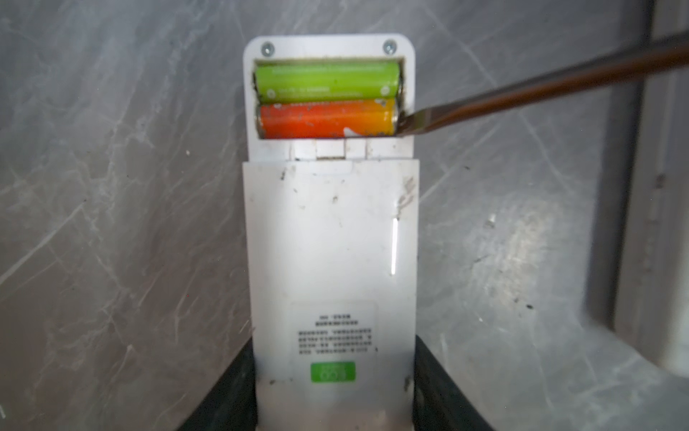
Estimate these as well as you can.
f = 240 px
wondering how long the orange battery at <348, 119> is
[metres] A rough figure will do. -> 0.04 m
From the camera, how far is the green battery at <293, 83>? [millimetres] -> 75 mm
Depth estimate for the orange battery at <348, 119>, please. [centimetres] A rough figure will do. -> 7 cm
